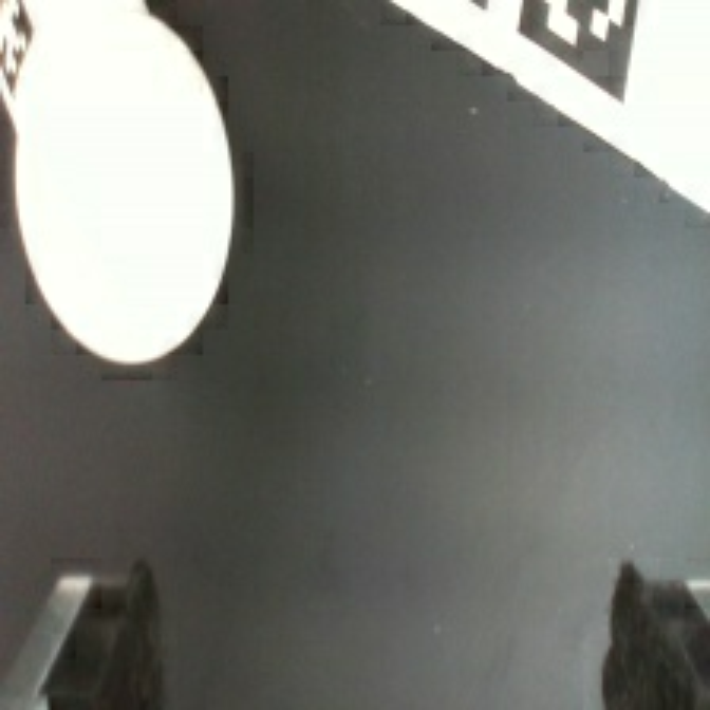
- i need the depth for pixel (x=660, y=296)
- Roughly 8.1 in.
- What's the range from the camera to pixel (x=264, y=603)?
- It's roughly 7.2 in from the lens.
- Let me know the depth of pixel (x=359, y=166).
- About 7.7 in from the camera.
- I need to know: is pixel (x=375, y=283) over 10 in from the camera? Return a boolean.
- false
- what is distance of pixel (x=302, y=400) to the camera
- 7.4 in, roughly.
